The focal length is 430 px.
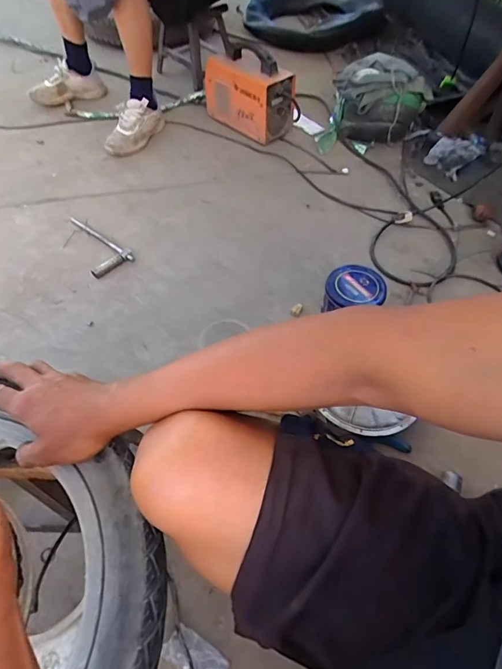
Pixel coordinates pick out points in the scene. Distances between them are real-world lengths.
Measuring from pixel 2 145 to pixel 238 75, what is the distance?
2.291 feet

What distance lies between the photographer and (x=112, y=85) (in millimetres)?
1295

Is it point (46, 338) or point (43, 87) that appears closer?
point (46, 338)

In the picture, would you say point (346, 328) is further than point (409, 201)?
No

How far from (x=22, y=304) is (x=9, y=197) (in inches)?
14.11

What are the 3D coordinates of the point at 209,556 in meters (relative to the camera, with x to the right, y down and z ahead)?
(-0.033, 0.178, 0.344)

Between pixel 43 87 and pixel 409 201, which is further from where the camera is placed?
pixel 43 87

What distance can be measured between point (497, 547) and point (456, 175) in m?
0.875

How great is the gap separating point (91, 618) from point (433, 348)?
344 millimetres

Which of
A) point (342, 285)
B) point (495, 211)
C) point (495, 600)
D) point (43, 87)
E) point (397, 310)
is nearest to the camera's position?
point (397, 310)

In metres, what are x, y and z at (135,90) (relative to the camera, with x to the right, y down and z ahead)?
(-0.305, -0.648, 1.123)

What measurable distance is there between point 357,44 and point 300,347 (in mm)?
1049

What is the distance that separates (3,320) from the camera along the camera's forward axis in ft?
2.968

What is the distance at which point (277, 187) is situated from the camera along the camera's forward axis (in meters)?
1.090

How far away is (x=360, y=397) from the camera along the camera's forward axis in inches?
13.20

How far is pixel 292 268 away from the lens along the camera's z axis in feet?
3.257

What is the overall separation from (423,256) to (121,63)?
1.029 metres

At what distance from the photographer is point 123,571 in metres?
0.367

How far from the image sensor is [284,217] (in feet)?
3.447

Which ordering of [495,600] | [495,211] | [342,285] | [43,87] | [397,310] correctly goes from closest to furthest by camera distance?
[397,310] → [495,600] → [342,285] → [495,211] → [43,87]

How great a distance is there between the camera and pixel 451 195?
3.227ft

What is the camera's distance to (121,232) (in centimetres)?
105.7

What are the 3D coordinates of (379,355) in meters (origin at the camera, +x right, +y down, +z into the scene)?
(0.091, 0.015, 0.300)
